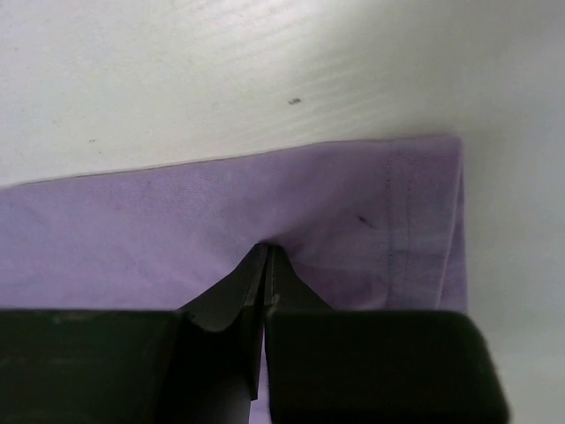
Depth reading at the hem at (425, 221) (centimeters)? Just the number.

12.5

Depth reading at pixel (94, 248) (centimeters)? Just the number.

16.8

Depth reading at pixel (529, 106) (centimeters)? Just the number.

10.2

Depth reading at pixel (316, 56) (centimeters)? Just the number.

10.7

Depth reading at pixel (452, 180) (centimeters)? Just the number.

11.5

